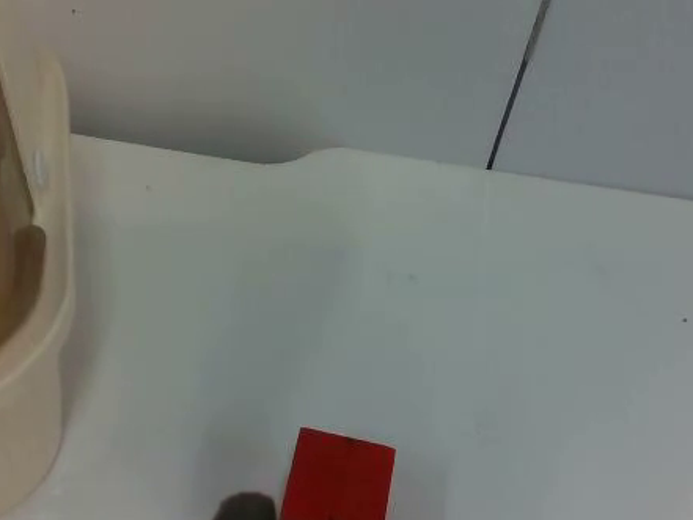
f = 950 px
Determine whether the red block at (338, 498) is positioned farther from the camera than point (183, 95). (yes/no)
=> no
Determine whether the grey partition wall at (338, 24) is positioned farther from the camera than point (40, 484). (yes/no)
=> yes
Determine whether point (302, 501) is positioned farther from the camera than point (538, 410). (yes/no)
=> no
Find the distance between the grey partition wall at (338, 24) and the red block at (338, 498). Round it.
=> 30 cm
